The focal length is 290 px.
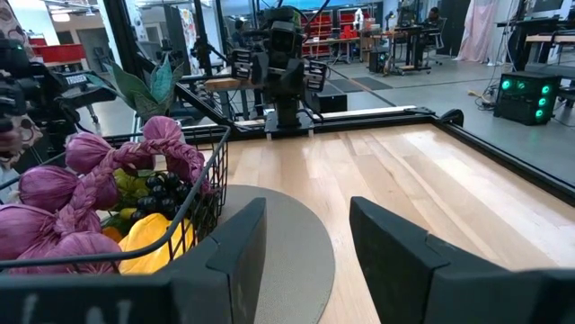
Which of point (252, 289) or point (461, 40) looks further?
point (461, 40)

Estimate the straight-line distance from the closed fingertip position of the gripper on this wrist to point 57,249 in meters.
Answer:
0.224

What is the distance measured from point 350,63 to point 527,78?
345.3cm

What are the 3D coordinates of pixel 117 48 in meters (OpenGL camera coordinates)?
(-0.402, 0.265, -0.677)

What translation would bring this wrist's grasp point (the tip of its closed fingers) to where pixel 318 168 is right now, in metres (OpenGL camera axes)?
(0.052, 0.002, -0.462)

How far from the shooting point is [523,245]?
0.326 m

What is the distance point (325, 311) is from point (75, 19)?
5.196 m

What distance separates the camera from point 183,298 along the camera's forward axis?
38 mm

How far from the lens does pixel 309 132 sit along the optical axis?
0.757m

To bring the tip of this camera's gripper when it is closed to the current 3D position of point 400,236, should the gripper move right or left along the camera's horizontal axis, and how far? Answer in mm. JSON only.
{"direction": "right", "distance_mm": 19}

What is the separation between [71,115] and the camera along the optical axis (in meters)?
0.771

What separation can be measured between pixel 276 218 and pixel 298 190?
3.49 inches

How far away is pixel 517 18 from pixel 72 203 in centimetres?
469.9

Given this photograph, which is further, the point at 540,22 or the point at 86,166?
the point at 540,22

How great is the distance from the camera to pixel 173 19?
9.156ft

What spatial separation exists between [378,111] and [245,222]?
83.0 centimetres

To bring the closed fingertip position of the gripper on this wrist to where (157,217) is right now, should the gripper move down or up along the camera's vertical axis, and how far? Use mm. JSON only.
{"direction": "down", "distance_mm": 37}

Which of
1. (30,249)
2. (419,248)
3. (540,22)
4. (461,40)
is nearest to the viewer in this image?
(419,248)

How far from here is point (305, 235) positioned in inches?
14.92

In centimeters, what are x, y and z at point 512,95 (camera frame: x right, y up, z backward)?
(241.0, 68.5, -304.1)

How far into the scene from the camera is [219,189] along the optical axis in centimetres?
40.1

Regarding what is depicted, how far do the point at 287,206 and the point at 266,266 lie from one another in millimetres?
131

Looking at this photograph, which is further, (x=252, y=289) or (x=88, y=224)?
(x=88, y=224)

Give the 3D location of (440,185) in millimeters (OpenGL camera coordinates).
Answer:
(250, -42, -466)

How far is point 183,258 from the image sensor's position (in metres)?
0.062

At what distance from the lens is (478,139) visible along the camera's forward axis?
0.596 m

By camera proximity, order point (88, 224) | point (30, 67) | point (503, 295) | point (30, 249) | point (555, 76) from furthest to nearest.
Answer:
point (555, 76)
point (30, 67)
point (88, 224)
point (30, 249)
point (503, 295)
